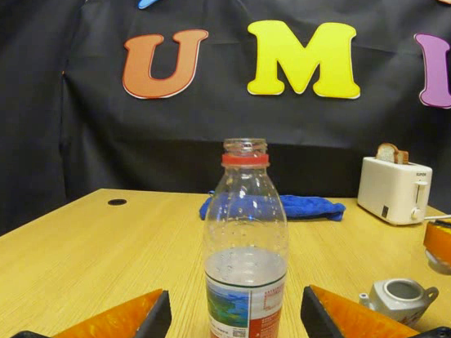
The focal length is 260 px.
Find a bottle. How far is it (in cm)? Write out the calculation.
Pixel: (246, 255)
Edges: (203, 253), (288, 253)
Apparent size = 288 - 203 = 85 px
Real size: about 5.3 cm
Distance = focal length * real size / apparent size = 260 * 5.3 / 85 = 16.2 cm
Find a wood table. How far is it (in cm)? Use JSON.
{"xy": [86, 255], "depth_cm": 34.8}
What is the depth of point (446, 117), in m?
0.644
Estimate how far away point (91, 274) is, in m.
0.301
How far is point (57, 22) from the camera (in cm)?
59.4
